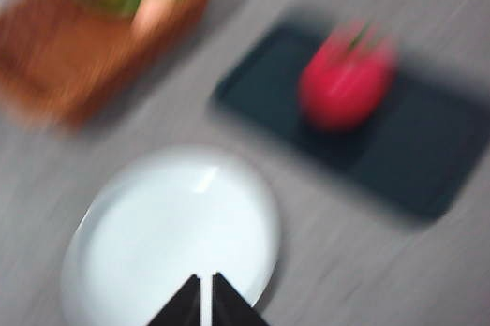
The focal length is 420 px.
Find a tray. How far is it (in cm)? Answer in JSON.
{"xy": [422, 150], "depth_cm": 40.9}
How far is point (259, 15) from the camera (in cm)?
55.1
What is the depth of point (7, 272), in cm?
41.0
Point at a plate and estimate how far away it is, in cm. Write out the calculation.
Location: (170, 244)
Endpoints: (65, 256), (278, 246)
Span in pixels = √((278 - 65)² + (256 - 246)²) = 213 px
Actual span ≈ 19.4 cm
Distance from the camera = focal length × actual span / span in pixels = 420 × 19.4 / 213 = 38.3 cm
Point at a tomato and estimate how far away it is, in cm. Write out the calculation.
Location: (346, 81)
Endpoints: (312, 57), (377, 104)
Span in pixels = √((377 - 312)² + (104 - 57)²) = 80 px
Actual span ≈ 7.6 cm
Distance from the camera = focal length × actual span / span in pixels = 420 × 7.6 / 80 = 39.9 cm
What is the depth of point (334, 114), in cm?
40.3
